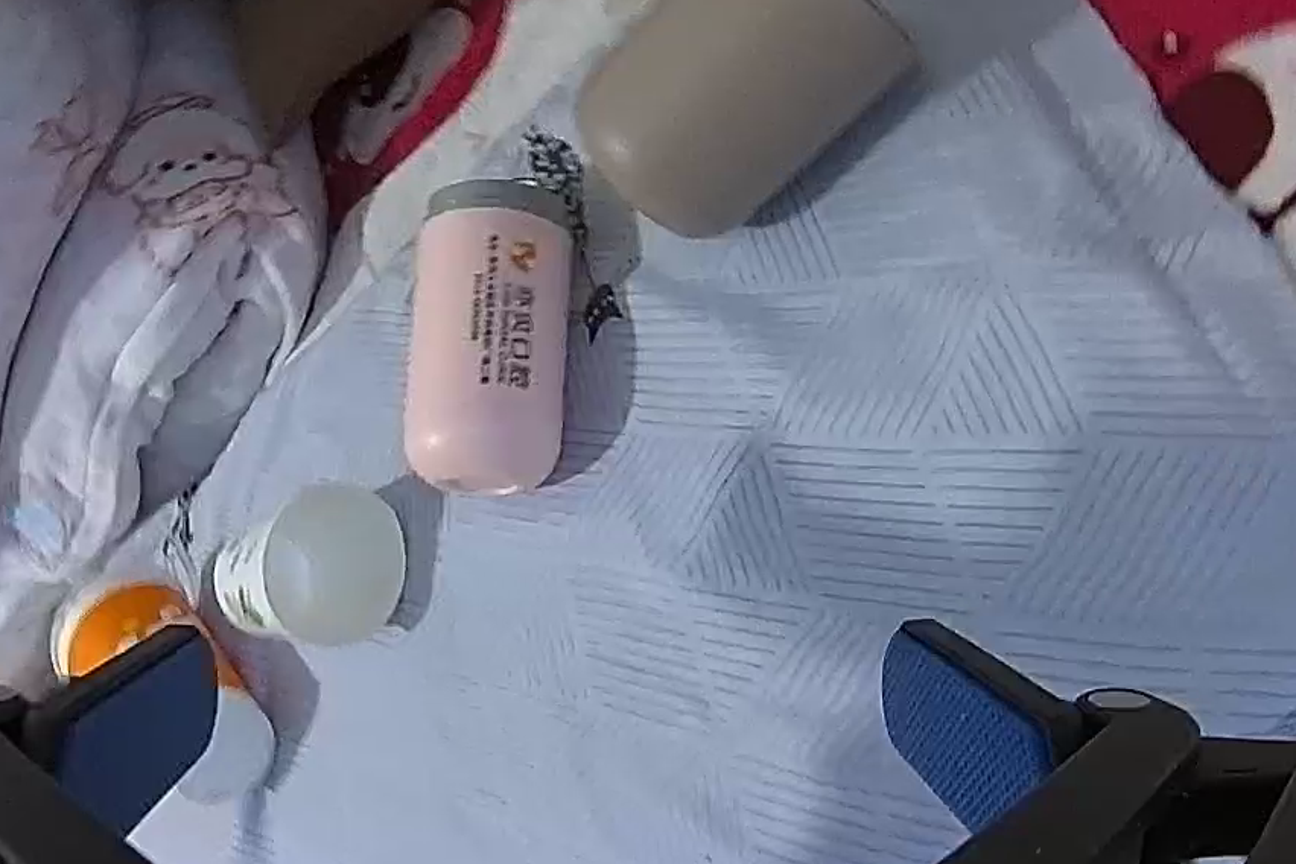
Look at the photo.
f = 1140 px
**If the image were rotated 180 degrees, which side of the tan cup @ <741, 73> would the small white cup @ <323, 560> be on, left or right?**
Right.

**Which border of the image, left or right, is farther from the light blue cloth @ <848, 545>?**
Left.

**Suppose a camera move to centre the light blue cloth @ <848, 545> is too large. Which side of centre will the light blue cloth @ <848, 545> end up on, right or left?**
Left.

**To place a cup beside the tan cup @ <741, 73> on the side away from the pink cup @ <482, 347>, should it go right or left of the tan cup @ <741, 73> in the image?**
Right.

